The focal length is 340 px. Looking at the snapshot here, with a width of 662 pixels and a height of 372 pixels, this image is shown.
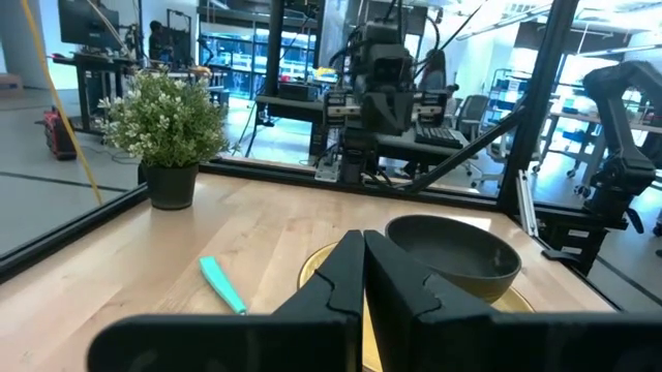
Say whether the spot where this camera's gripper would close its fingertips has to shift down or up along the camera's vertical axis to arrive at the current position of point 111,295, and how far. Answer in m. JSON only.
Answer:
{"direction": "down", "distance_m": 0.092}

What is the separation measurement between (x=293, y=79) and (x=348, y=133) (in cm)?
58.1

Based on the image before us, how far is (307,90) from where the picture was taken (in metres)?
1.193

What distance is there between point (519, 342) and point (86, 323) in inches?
15.13

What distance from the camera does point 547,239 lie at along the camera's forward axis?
0.773 metres

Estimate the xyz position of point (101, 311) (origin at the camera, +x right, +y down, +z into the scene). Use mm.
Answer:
(-226, 120, 323)

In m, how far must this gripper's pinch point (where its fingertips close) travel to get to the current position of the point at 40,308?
0.370

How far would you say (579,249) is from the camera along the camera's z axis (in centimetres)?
77.3

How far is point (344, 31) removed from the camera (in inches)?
43.90

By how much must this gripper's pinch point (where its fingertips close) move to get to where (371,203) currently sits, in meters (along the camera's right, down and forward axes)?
(0.072, 0.010, 0.608)

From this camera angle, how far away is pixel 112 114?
0.486 meters

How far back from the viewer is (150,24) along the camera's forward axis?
400.4 centimetres

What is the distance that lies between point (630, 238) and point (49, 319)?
4173 millimetres

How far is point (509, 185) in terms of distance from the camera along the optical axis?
74.5cm

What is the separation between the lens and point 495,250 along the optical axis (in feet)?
1.316

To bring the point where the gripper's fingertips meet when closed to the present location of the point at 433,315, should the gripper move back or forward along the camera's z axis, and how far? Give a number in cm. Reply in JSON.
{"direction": "back", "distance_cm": 5.3}

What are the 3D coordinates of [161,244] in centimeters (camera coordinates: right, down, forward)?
(-23.4, 7.5, 45.3)

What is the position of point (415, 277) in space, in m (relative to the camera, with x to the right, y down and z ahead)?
(0.018, 0.019, 0.072)

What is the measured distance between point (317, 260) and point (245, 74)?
4.296 meters

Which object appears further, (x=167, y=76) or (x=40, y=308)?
(x=167, y=76)

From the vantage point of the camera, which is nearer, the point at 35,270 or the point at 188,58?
the point at 35,270

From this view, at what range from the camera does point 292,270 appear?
43.6 cm

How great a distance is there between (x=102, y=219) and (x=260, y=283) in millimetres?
273

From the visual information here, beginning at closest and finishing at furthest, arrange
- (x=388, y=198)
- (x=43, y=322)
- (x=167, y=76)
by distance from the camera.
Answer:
(x=43, y=322) → (x=167, y=76) → (x=388, y=198)

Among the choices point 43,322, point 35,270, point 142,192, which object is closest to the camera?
point 43,322

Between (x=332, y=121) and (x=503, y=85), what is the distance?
4207 millimetres

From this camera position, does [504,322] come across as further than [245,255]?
No
